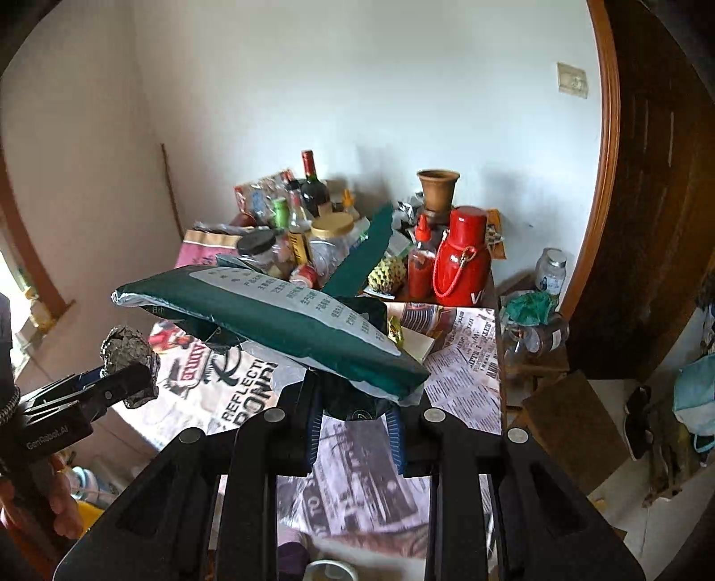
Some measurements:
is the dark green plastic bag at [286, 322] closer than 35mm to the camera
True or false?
false
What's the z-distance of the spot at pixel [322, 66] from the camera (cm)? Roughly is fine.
The depth is 53cm.
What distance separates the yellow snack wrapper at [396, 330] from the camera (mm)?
Looks like 430mm.
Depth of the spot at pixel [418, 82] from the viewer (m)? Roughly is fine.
The spot at pixel [418, 82] sits about 0.51m away.
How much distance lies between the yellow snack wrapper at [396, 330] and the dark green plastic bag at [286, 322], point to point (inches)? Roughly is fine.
Best guess: 14in.
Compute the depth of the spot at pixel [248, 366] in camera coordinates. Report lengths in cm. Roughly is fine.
Looks like 47cm.
